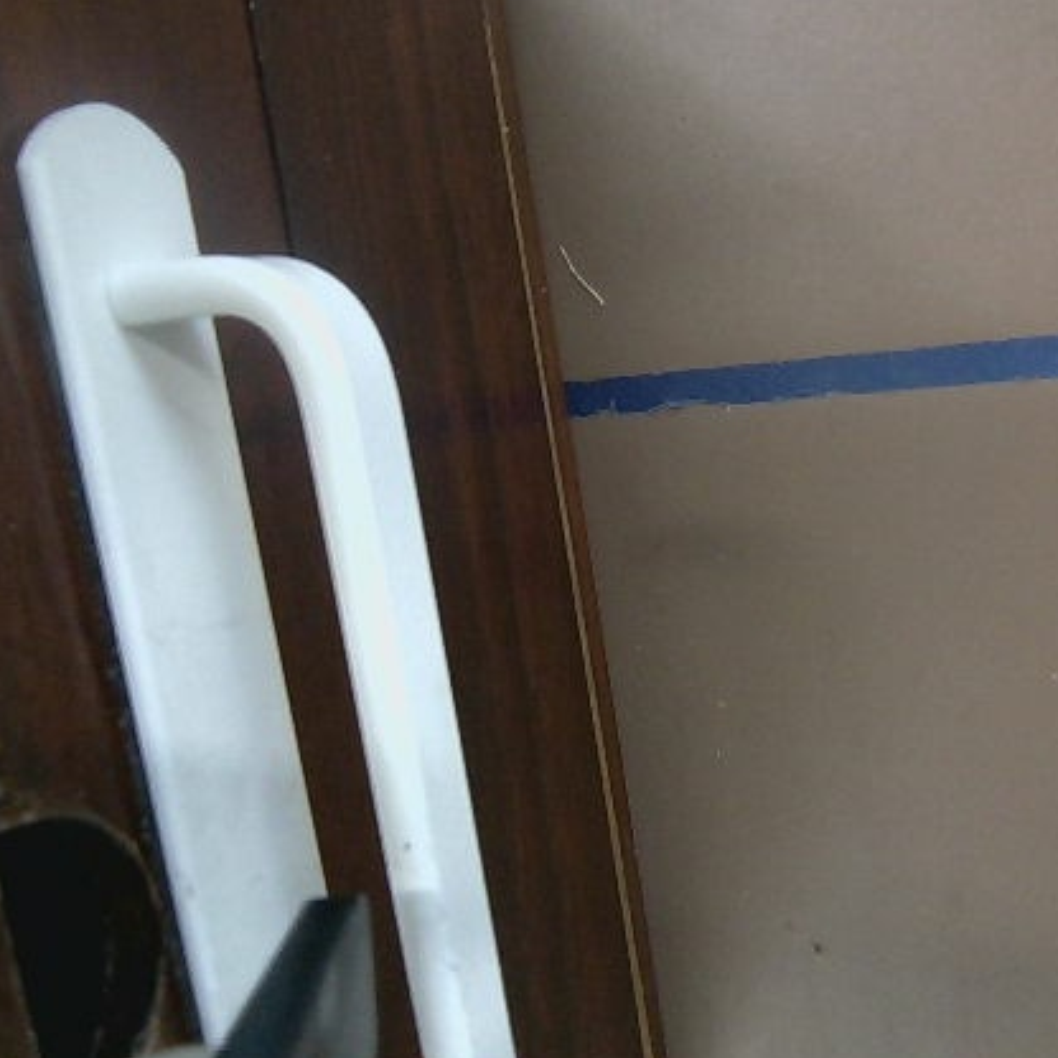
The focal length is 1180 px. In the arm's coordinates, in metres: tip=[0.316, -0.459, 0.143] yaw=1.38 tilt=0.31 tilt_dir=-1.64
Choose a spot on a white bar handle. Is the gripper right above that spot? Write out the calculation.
White bar handle: pixel (133, 293)
Where the gripper would land: (856, 640)
Offset right in the image ≈ -0.069 m
Offset up in the image ≈ 0.085 m
Image right, in the arm's axes = (cos(yaw), sin(yaw)) = (cos(1.38), sin(1.38)) = (0.190, 0.982)
Image up, in the arm's axes = (-sin(yaw), cos(yaw)) = (-0.982, 0.190)
Move = offset right × image right + offset up × image up = -0.069 × (0.190, 0.982) + 0.085 × (-0.982, 0.190) = (-0.097, -0.052) m
Target = tip + move = (0.316, -0.459) + (-0.097, -0.052) = (0.219, -0.511) m
Distance to move = √((-0.097)² + (-0.052)²) = 0.110 m
Lined up (within 0.02 m)? 0.110 ≥ 0.02, so no
